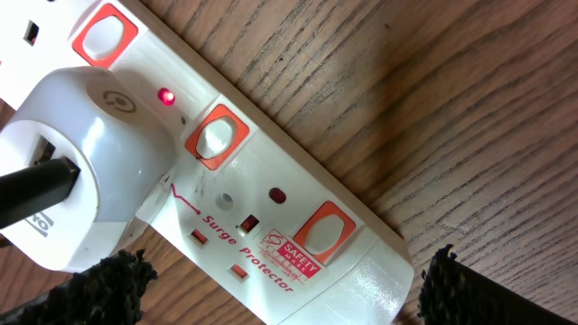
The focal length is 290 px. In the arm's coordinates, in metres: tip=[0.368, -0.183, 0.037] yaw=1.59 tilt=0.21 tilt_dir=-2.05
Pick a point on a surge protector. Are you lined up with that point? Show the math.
Surge protector: pixel (298, 203)
Spot straight below the gripper: (295, 235)
Offset right in the image ≈ 0.000 m
Offset up in the image ≈ 0.013 m
Image right, in the arm's axes = (cos(yaw), sin(yaw)) = (cos(1.59), sin(1.59)) = (-0.019, 1.000)
Image up, in the arm's axes = (-sin(yaw), cos(yaw)) = (-1.000, -0.019)
Move = offset right × image right + offset up × image up = 0.000 × (-0.019, 1.000) + 0.013 × (-1.000, -0.019) = (-0.013, 0.000) m
Goal = tip + move = (0.368, -0.183) + (-0.013, 0.000) = (0.355, -0.183) m
Length of the move = √((-0.013)² + 0.000²) = 0.013 m
Lined up (within 0.02 m)? 0.013 < 0.02, so yes
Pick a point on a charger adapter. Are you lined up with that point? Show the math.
Charger adapter: pixel (90, 162)
Spot straight below the gripper: (295, 235)
Offset right in the image ≈ -0.051 m
Offset up in the image ≈ 0.038 m
Image right, in the arm's axes = (cos(yaw), sin(yaw)) = (cos(1.59), sin(1.59)) = (-0.019, 1.000)
Image up, in the arm's axes = (-sin(yaw), cos(yaw)) = (-1.000, -0.019)
Move = offset right × image right + offset up × image up = -0.051 × (-0.019, 1.000) + 0.038 × (-1.000, -0.019) = (-0.037, -0.052) m
Goal = tip + move = (0.368, -0.183) + (-0.037, -0.052) = (0.331, -0.235) m
Length of the move = √((-0.037)² + (-0.052)²) = 0.064 m
Lined up (within 0.02 m)? 0.064 ≥ 0.02, so no
